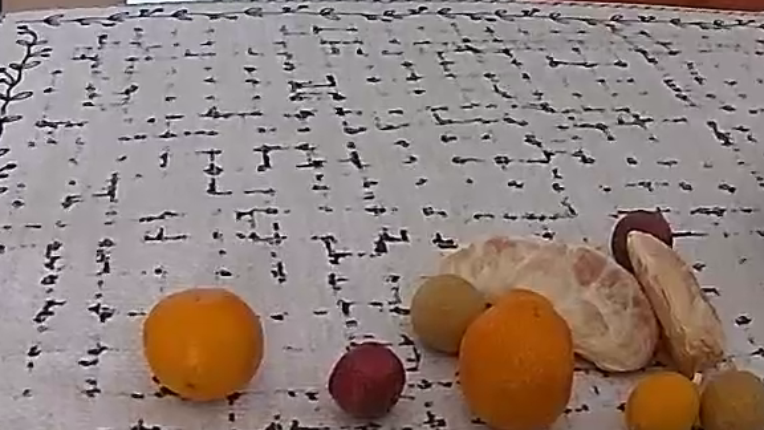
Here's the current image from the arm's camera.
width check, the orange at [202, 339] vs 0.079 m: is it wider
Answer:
No.
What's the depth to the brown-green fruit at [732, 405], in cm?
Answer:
30.3 cm.
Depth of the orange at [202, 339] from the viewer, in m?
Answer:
0.301 m.
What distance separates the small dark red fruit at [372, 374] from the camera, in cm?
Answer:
30.5 cm.
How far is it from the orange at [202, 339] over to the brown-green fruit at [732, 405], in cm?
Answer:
17.0 cm.
